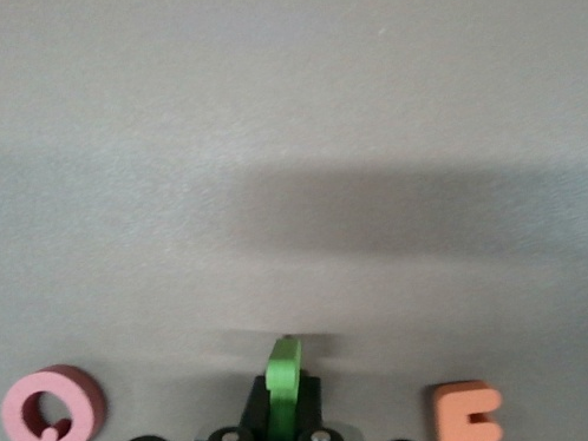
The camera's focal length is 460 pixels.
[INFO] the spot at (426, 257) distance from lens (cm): 15
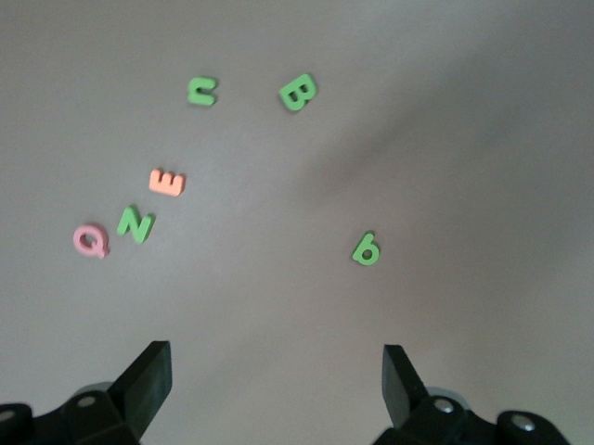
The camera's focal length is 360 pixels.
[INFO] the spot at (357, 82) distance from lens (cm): 34
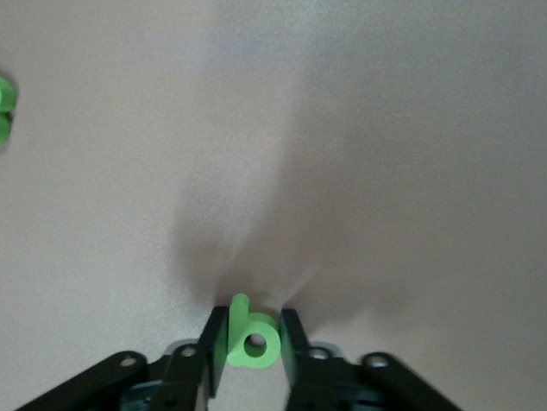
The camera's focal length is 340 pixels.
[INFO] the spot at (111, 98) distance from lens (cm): 14
